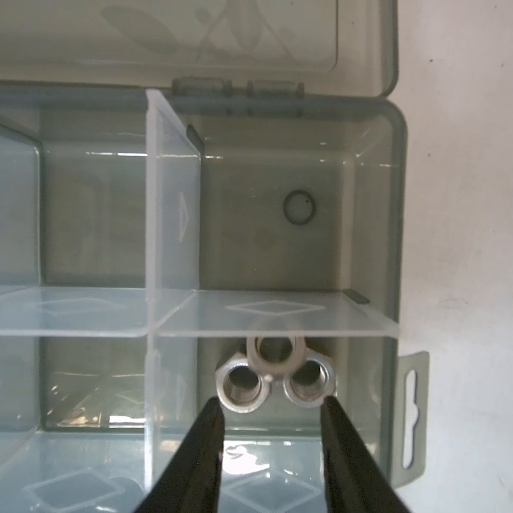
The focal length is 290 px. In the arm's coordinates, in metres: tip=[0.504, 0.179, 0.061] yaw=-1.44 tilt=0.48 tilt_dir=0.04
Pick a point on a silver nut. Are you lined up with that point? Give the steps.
Silver nut: at (244, 390)
Where the gripper would land: (264, 381)
Offset right in the image ≈ -0.009 m
Offset up in the image ≈ -0.007 m
Image right, in the arm's axes = (cos(yaw), sin(yaw)) = (cos(-1.44), sin(-1.44)) = (0.130, -0.991)
Image up, in the arm's axes = (-sin(yaw), cos(yaw)) = (0.991, 0.130)
Move = offset right · image right + offset up · image up = -0.009 · (0.130, -0.991) + (-0.007) · (0.991, 0.130) = (-0.008, 0.008) m
New position = tip + move = (0.504, 0.179) + (-0.008, 0.008) = (0.496, 0.187) m
Length of the move = √((-0.008)² + 0.008²) = 0.011 m
Lined up (within 0.02 m)? 0.011 < 0.02, so yes
